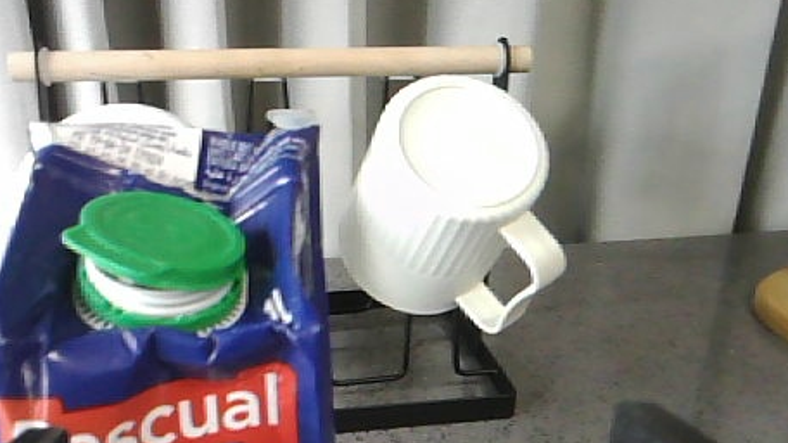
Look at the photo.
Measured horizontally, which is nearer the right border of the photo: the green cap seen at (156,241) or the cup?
The cup
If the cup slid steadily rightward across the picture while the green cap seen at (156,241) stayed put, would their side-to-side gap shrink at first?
No
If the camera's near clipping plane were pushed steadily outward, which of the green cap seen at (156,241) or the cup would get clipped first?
The green cap
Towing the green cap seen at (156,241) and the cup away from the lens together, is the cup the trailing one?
No
